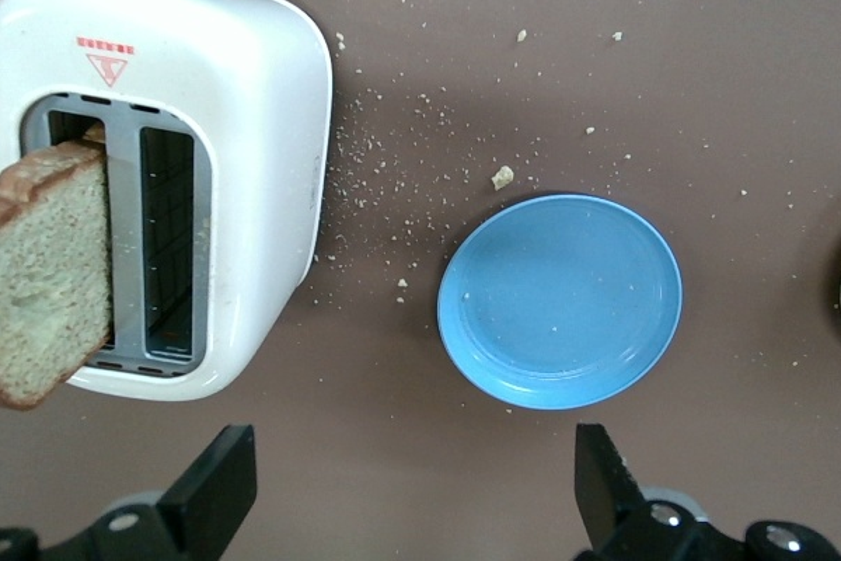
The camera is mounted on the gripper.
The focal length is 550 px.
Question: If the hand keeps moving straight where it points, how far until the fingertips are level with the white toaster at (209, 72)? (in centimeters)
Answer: approx. 8.6 cm

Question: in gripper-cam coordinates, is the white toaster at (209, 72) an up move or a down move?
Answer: up

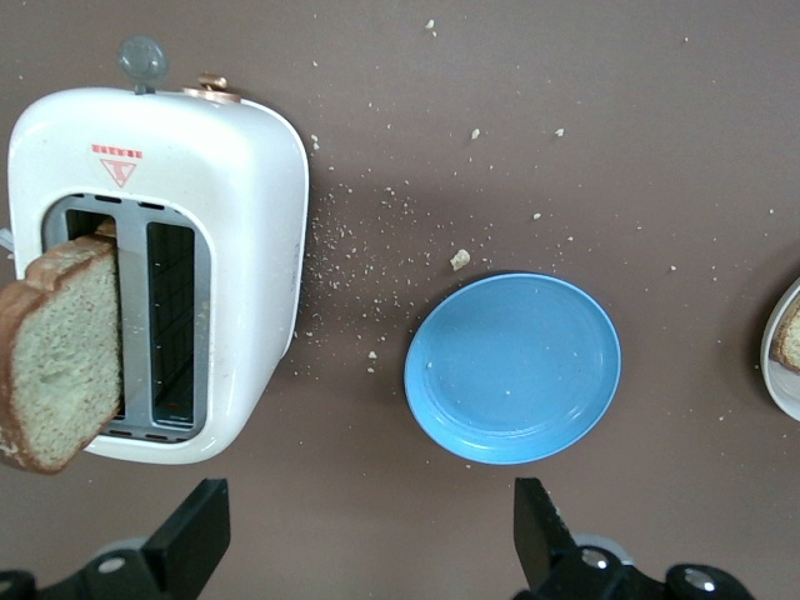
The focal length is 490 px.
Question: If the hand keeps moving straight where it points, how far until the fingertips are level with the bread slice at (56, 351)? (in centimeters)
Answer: approx. 6.8 cm

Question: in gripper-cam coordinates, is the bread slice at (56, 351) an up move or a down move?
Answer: up

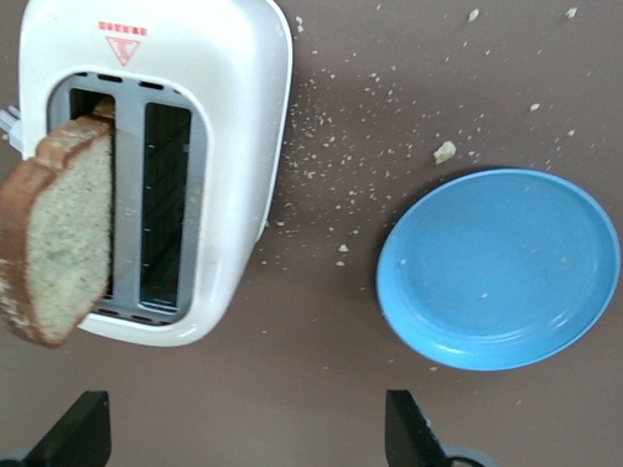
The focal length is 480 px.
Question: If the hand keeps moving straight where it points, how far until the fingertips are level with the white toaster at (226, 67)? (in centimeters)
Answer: approx. 8.1 cm

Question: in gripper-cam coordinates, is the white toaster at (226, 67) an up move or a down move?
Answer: up

